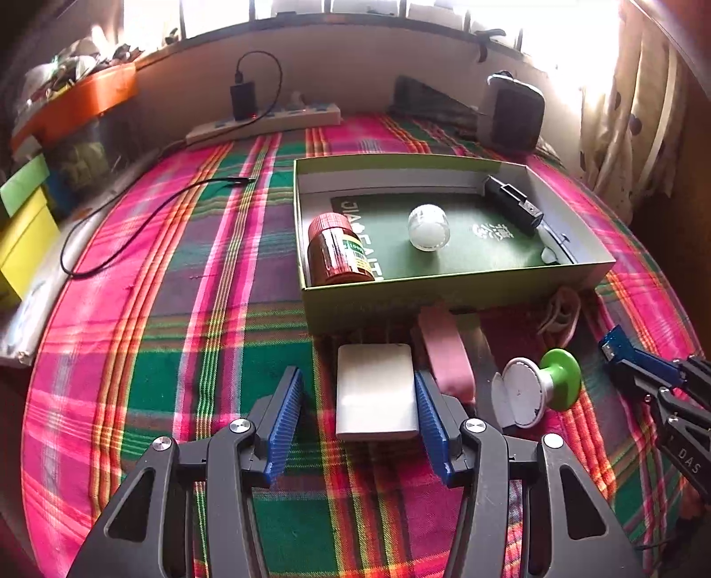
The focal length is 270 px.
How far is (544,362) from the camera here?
0.368 ft

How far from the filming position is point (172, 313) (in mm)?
146

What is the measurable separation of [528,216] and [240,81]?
446 millimetres

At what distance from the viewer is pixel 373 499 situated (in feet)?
0.303

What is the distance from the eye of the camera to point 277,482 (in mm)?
95

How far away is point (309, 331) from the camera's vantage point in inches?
5.23

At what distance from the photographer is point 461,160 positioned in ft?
0.718

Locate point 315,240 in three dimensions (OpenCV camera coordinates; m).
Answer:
(-0.021, -0.033, 0.143)

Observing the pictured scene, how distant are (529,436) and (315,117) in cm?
45.7

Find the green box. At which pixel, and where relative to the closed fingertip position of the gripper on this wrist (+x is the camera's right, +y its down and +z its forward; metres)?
[445, 294], offset (0.044, -0.039, -0.003)

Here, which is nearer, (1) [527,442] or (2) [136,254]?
(1) [527,442]

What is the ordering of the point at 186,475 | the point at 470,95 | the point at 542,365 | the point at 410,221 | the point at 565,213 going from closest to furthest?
1. the point at 186,475
2. the point at 542,365
3. the point at 410,221
4. the point at 565,213
5. the point at 470,95

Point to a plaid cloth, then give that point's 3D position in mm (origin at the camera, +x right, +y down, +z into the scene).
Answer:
(177, 356), at (-99, 30, 129)

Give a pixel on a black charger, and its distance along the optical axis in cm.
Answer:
(243, 100), 31.9 cm

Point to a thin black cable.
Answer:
(146, 218)

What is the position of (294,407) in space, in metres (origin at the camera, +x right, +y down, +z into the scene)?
(-0.025, 0.043, 0.104)

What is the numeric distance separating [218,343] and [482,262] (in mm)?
176

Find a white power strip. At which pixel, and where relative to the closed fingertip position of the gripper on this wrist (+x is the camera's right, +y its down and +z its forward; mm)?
(267, 122), offset (-135, -311, 212)

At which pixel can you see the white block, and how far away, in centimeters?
(376,391), 10.5 centimeters

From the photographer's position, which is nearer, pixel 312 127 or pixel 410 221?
pixel 410 221

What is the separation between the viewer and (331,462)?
10.3cm

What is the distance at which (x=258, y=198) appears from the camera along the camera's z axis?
22.1 cm

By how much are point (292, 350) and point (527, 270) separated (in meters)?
0.132
